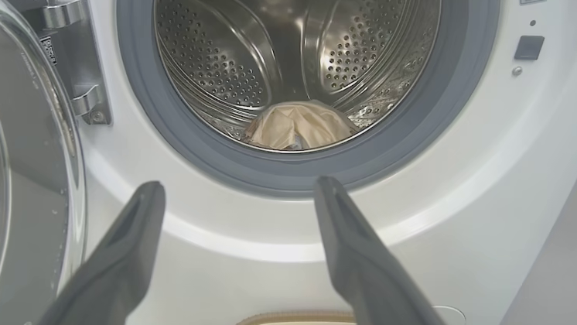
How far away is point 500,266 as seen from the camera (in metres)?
0.489

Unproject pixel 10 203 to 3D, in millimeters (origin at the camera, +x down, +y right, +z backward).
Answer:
(26, -173, -220)

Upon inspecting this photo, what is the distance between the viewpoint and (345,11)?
662 millimetres

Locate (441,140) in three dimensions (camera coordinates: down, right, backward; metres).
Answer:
(-0.023, 0.158, -0.409)

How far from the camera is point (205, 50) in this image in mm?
659

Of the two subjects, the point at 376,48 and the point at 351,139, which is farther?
the point at 376,48

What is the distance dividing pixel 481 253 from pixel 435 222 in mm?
84

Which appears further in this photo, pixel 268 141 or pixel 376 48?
pixel 376 48

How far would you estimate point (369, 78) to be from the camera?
725 mm

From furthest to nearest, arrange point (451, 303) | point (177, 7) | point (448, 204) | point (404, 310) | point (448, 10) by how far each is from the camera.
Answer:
1. point (177, 7)
2. point (451, 303)
3. point (448, 204)
4. point (448, 10)
5. point (404, 310)

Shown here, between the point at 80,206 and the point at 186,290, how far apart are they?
0.282 meters

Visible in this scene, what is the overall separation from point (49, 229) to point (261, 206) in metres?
0.244

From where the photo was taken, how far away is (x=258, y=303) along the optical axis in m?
0.483

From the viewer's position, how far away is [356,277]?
0.080 m

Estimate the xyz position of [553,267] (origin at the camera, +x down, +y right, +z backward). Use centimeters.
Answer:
(20.4, 51.4, -78.4)

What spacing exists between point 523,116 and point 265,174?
264mm

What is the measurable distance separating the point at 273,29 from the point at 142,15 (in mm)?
384

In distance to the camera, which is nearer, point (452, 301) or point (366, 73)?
point (452, 301)

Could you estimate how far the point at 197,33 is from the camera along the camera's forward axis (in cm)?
64.2

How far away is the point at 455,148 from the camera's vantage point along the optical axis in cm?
41.3

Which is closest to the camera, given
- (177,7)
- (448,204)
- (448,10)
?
(448,10)

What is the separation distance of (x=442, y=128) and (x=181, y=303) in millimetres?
367

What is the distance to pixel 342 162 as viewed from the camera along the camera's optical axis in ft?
1.384
